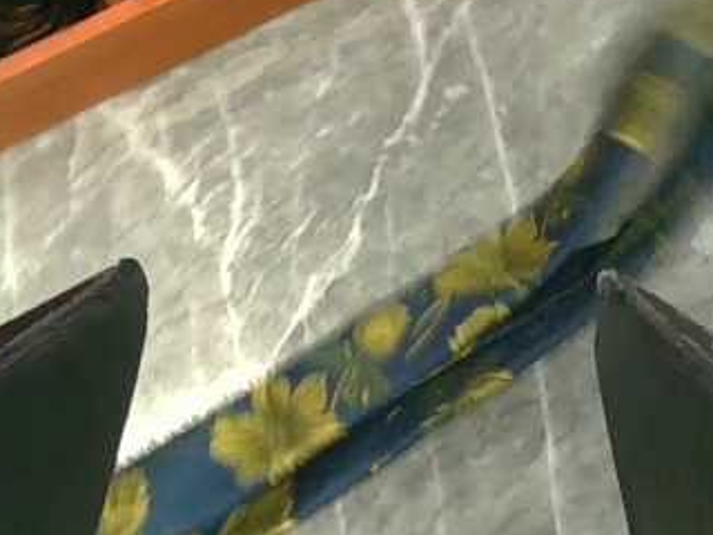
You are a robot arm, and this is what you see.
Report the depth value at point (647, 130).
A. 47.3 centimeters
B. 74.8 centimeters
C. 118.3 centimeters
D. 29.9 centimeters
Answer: D
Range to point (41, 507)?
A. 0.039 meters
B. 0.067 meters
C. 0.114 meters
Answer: C
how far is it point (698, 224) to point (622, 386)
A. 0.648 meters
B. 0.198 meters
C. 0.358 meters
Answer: B
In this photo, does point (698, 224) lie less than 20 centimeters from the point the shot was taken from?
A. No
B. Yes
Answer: A
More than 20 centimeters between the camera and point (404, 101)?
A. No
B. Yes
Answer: B
